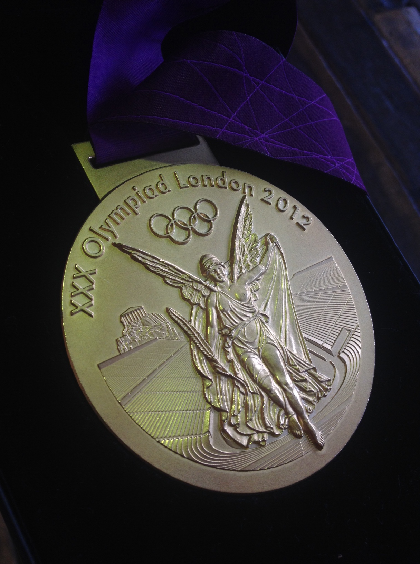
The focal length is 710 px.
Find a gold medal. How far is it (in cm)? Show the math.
Position in the image: (218, 329)
Opposite edges: (116, 189), (320, 466)
Apparent size = √((320 − 116)² + (466 − 189)²) = 344 px
Physical size ≈ 8.0 cm
Depth = focal length × physical size / apparent size = 710 × 8.0 / 344 = 16.5 cm
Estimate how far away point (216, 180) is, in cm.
18.3
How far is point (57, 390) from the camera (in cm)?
15.2
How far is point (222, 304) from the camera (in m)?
0.167
